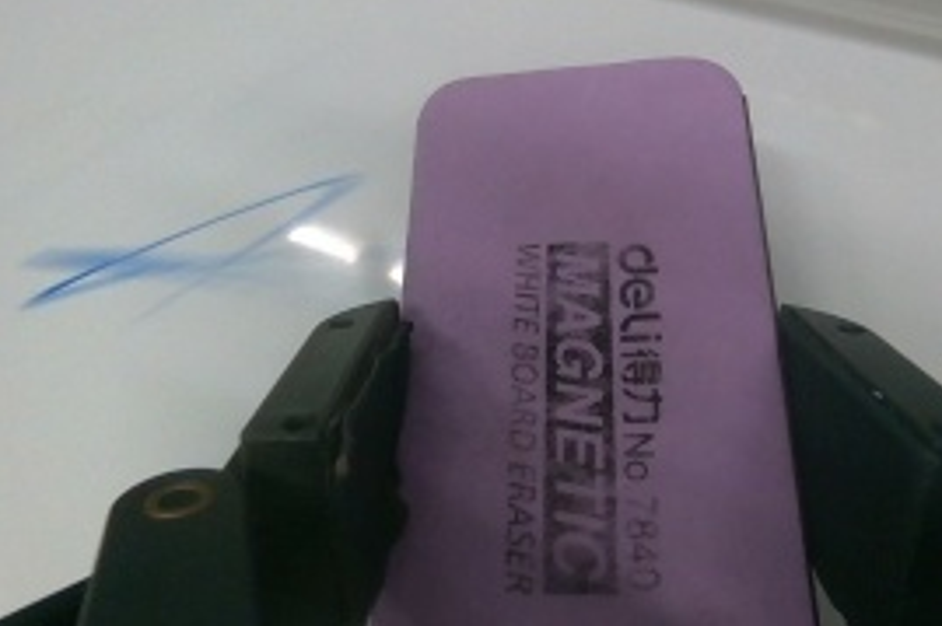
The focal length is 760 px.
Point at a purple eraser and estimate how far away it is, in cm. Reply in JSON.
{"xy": [597, 613], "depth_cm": 7.9}
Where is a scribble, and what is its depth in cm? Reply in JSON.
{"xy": [99, 267], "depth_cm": 14.8}
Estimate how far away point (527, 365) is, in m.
0.090
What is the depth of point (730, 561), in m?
0.079
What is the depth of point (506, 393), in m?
0.089
